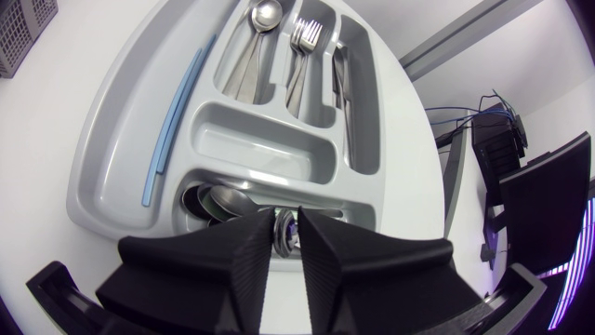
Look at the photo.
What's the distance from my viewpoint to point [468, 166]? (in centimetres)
Maybe 51.3 cm.
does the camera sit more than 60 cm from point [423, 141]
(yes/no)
no
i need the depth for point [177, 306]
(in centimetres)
Looks like 3.2 cm.
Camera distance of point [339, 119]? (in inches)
That's 8.0 in.
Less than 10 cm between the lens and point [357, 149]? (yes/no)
no
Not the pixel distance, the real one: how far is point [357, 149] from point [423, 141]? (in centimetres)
roughly 23.0 cm
